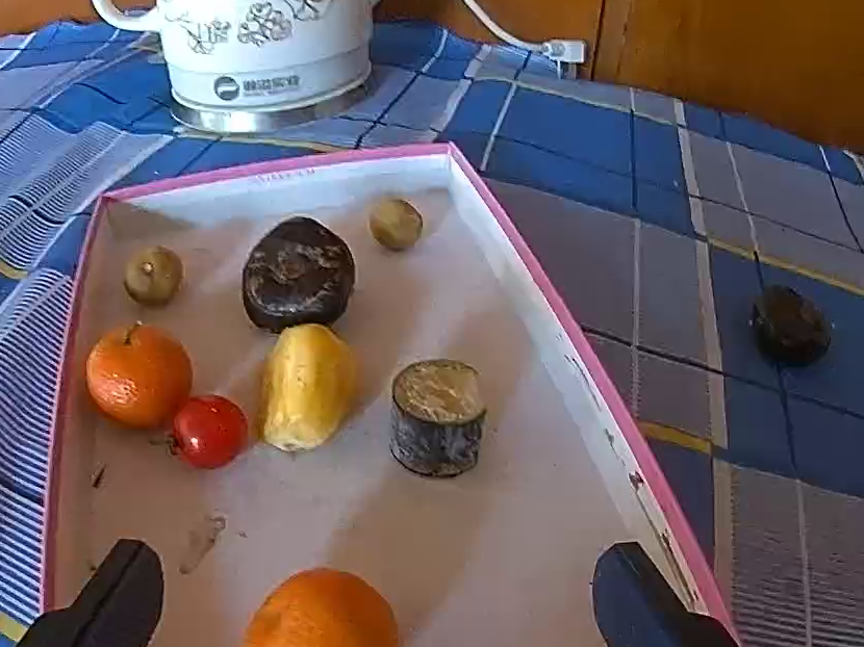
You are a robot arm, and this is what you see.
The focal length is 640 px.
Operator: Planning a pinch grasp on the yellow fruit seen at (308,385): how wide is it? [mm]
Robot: 32
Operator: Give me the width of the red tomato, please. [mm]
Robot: 26
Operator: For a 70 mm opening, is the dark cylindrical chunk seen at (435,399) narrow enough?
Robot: Yep
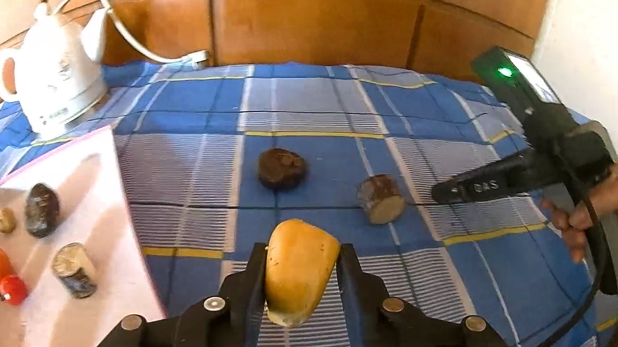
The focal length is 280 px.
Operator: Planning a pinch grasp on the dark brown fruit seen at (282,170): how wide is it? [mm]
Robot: 43
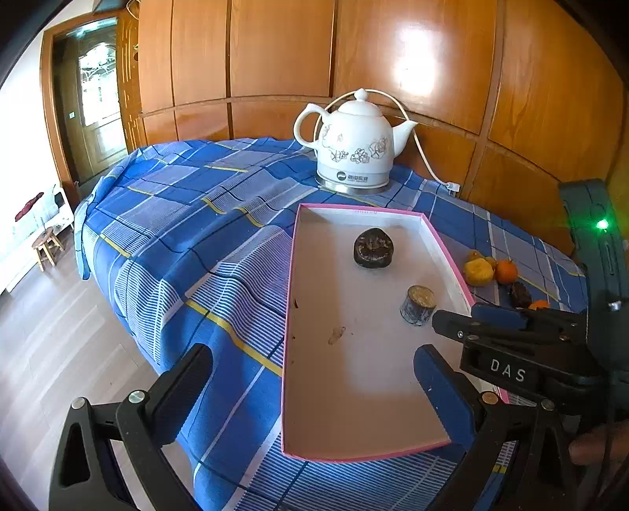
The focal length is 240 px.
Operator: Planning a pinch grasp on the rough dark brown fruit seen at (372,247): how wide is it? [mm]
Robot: 46
